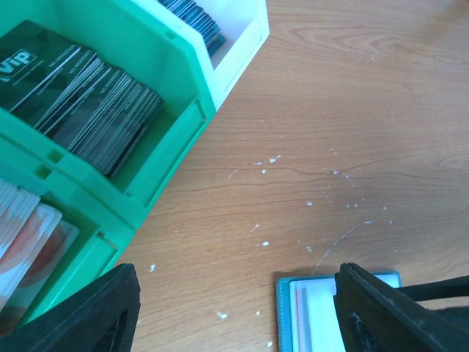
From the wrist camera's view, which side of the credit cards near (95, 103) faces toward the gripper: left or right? Right
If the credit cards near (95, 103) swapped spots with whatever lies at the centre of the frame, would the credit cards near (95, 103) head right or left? Right
